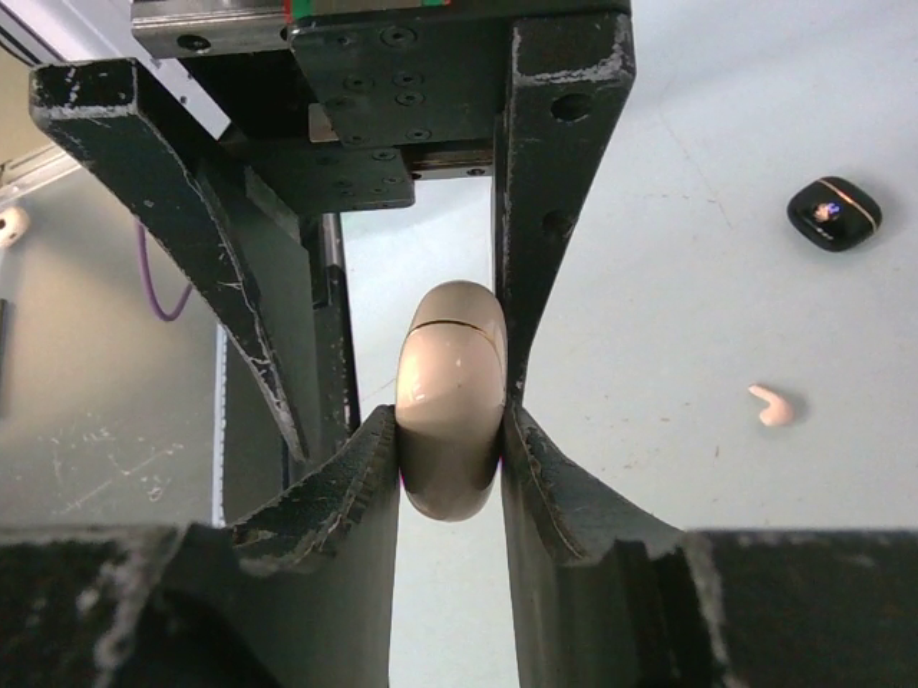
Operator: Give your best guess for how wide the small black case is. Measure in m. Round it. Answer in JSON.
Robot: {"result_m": 0.05}
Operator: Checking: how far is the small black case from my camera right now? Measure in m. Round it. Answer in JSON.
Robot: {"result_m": 0.41}
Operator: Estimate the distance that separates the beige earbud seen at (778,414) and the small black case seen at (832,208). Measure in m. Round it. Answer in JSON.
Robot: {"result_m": 0.15}
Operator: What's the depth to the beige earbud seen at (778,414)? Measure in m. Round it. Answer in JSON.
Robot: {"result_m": 0.38}
